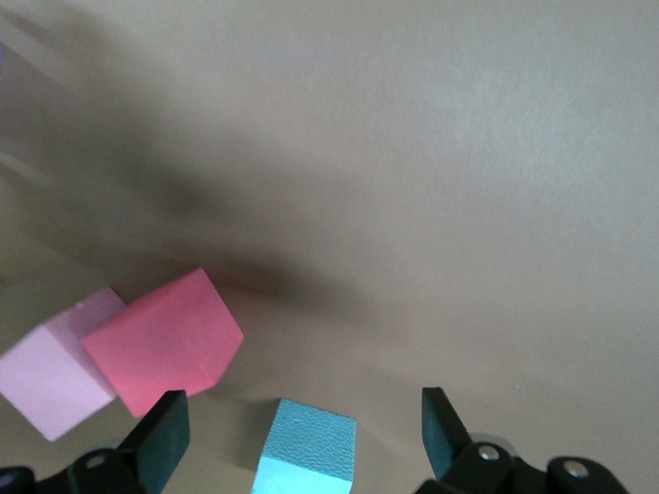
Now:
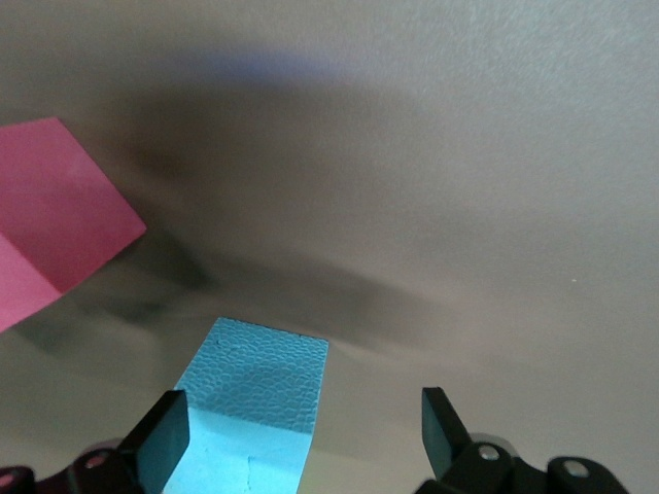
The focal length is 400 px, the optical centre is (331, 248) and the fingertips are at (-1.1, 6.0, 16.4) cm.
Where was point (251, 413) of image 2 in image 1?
[313, 465]
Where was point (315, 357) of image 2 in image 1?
[348, 431]
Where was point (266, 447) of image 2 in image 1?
[323, 490]
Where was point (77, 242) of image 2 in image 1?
[216, 347]
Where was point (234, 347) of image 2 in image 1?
[295, 421]
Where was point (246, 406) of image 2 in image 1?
[309, 461]
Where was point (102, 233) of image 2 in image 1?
[226, 342]
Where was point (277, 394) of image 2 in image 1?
[327, 455]
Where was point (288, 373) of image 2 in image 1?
[332, 440]
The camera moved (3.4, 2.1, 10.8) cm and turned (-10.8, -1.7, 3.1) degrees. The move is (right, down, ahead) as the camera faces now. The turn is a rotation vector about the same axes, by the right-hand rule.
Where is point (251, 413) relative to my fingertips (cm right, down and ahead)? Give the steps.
In image 1: (313, 465)
Lens distortion: small
Corrected for the turn = (313, 465) rotated by (10.8, 1.7, -3.1) degrees = (335, 376)
Disparity in x = 335 - 251 = 84 px
Pixels from centre = 335 - 331 = 4 px
Depth = (focal length · move right - pixels from centre · move ahead) / disparity = (400 · 3.4 - 4 · 10.8) / 84 = (1360 - 43.2) / 84 = 1316.8 / 84 = 15.7 cm
Right of the camera = (x - centre x) · depth / focal length = (251 - 331) · 15.7 / 400 = -3.1 cm
Down from the camera = (y - centre y) · depth / focal length = (413 - 248) · 15.7 / 400 = 6.5 cm
From the fingertips = (right, down, depth) - fingertips = (-3.1, 6.5, 15.7) - (-1.1, 6.0, 16.4) = (-2.0, 0.5, -0.7) cm
Between the fingers? maybe
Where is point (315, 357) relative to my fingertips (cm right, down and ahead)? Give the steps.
In image 1: (348, 431)
Lens distortion: small
Corrected for the turn = (348, 431) rotated by (10.8, 1.7, -3.1) degrees = (366, 345)
Disparity in x = 366 - 315 = 51 px
Pixels from centre = 366 - 331 = 35 px
Depth = (focal length · move right - pixels from centre · move ahead) / disparity = (400 · 3.4 - 35 · 10.8) / 51 = (1360 - 378) / 51 = 982 / 51 = 19.3 cm
Right of the camera = (x - centre x) · depth / focal length = (315 - 331) · 19.3 / 400 = -0.8 cm
Down from the camera = (y - centre y) · depth / focal length = (357 - 248) · 19.3 / 400 = 5.3 cm
From the fingertips = (right, down, depth) - fingertips = (-0.8, 5.3, 19.3) - (-1.1, 6.0, 16.4) = (0.3, -0.7, 2.9) cm
Between the fingers? no
